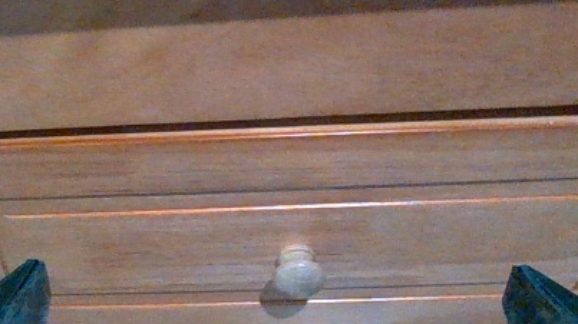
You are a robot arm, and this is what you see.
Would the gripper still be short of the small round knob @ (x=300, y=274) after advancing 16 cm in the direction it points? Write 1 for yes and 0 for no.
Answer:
0
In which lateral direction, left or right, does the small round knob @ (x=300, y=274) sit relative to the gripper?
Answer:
right
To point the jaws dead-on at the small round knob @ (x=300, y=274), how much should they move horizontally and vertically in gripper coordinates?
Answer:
right 2.5 cm, then down 9.9 cm
